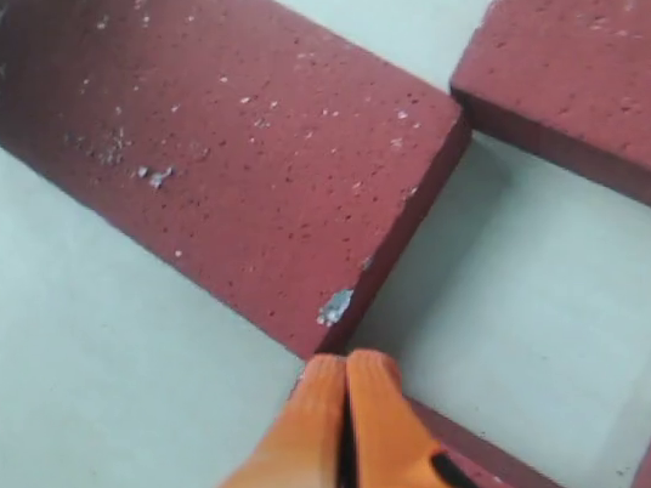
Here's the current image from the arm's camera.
- Please say distance from gripper finger tip until the brick at (311, 154).
- 137 mm
